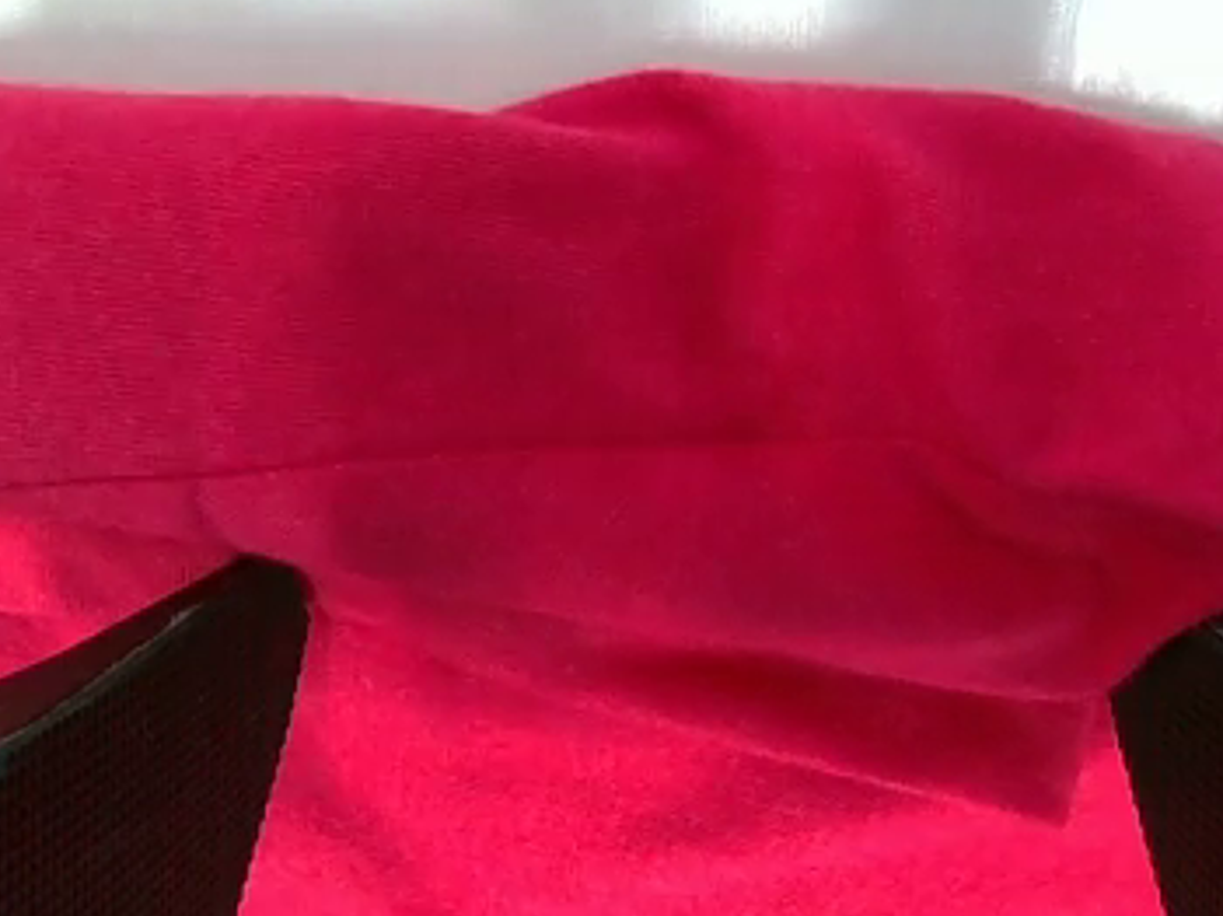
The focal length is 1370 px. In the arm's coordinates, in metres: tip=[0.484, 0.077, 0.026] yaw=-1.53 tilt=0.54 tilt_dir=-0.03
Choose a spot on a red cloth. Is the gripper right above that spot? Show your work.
Red cloth: pixel (739, 456)
Going straight down, the gripper lands at: (692, 576)
Gap right in the picture ≈ 0.003 m
Gap up in the picture ≈ 0.020 m
Picture right, in the arm's axes = (cos(yaw), sin(yaw)) = (cos(-1.53), sin(-1.53)) = (0.041, -0.999)
Picture up, in the arm's axes = (-sin(yaw), cos(yaw)) = (0.999, 0.041)
Move = gap right × picture right + gap up × picture up = 0.003 × (0.041, -0.999) + 0.020 × (0.999, 0.041) = (0.020, -0.002) m
New position = tip + move = (0.484, 0.077) + (0.020, -0.002) = (0.504, 0.075) m
Distance to move = √(0.020² + (-0.002)²) = 0.02010 m
Lined up (within 0.02 m)? 0.02010 ≥ 0.02, so no
